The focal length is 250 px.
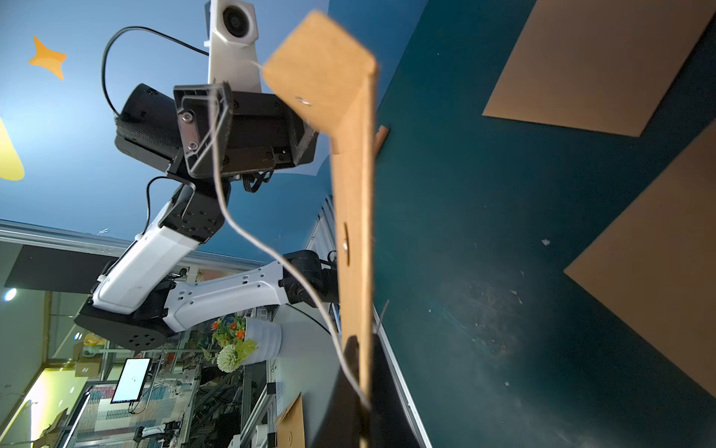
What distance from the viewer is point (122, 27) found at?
48.4cm

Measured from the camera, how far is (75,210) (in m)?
0.597

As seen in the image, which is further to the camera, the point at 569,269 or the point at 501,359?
the point at 501,359

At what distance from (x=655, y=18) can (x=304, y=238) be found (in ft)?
2.660

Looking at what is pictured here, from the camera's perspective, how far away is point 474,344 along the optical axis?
0.965 feet

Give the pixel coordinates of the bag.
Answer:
(355, 217)

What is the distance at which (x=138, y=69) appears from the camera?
518mm

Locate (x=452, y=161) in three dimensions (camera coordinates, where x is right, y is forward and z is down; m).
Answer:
(0.147, 0.394, -0.070)

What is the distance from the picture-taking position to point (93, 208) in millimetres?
606

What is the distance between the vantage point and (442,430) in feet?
0.989

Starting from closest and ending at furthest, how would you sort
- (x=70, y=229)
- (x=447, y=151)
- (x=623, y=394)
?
(x=623, y=394) → (x=447, y=151) → (x=70, y=229)

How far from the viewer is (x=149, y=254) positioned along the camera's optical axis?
14.05 inches

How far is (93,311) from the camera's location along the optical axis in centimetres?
38.8

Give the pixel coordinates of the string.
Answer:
(246, 235)

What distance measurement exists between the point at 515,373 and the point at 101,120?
83.2 cm

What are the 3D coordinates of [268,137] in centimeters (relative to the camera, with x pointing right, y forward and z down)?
(-8.3, 23.2, -6.2)

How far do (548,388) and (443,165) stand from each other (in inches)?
11.20

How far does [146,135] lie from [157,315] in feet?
1.022

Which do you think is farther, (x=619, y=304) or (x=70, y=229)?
(x=70, y=229)
